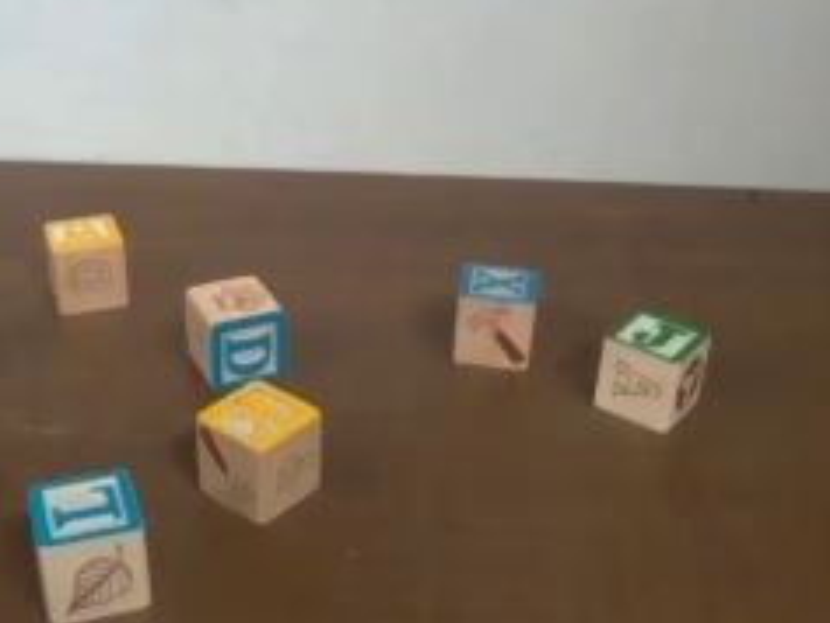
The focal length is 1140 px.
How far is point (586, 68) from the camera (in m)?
0.592
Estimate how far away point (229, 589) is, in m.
0.347
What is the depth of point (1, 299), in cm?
50.3
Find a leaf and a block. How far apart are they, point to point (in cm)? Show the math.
Leaf: pixel (103, 582), depth ≈ 33.1 cm
Block: pixel (257, 432), depth ≈ 36.4 cm
Gap in the image plane ≈ 5.9 cm
Depth gap = 36.4 - 33.1 = 3.3 cm
Total distance = sqrt(gap in the image plane^2 + depth gap^2) = sqrt(5.9^2 + 3.3^2) = 6.8 cm
